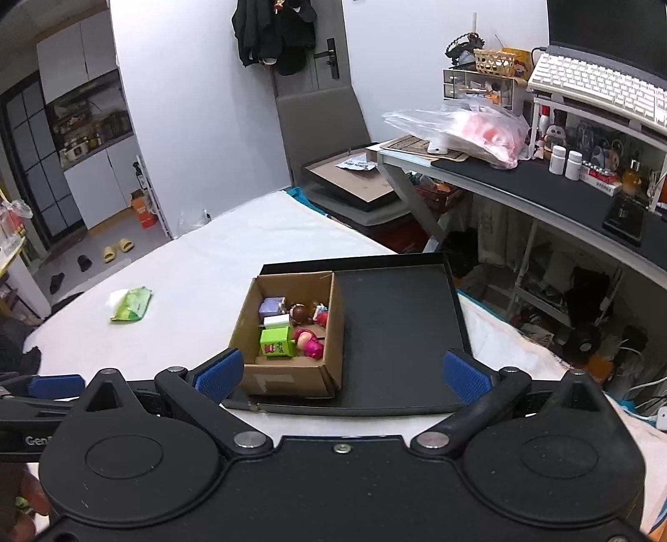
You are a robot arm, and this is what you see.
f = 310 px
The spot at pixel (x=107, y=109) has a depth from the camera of 6.6 feet.
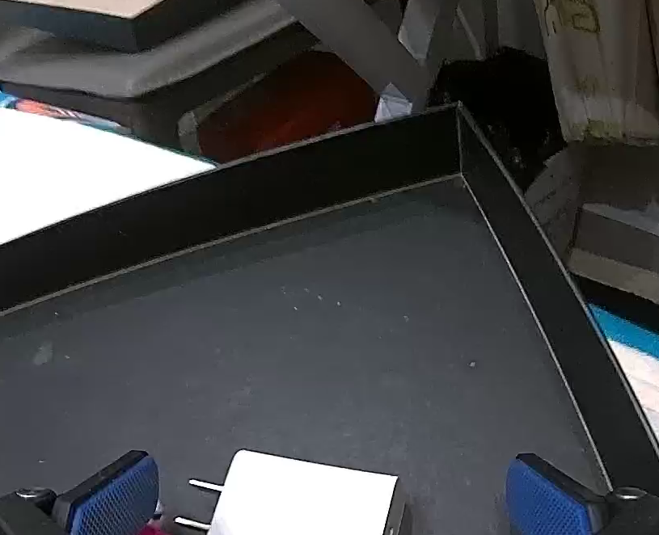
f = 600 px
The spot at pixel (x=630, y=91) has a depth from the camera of 1.4 feet.
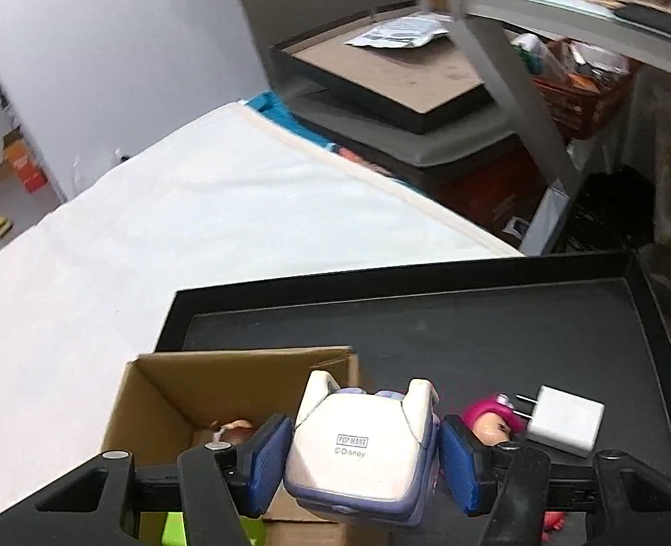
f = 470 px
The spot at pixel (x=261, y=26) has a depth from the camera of 2.5 feet.
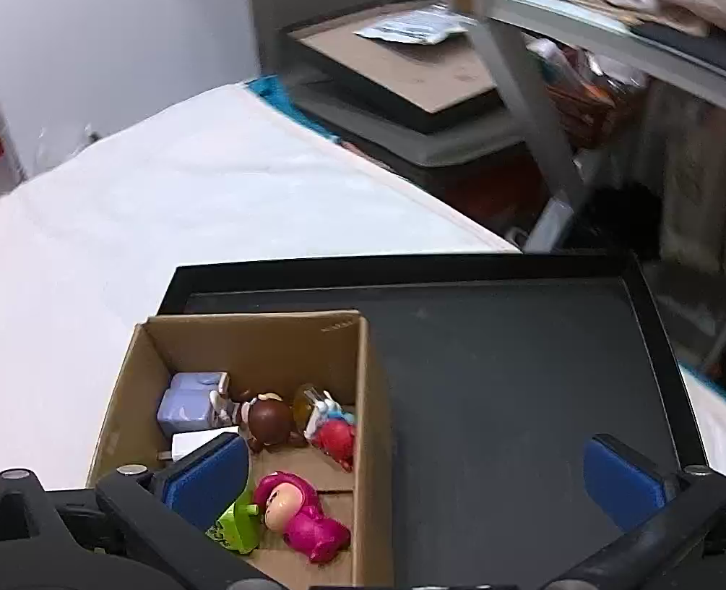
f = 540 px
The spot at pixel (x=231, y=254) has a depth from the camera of 1.6 feet.
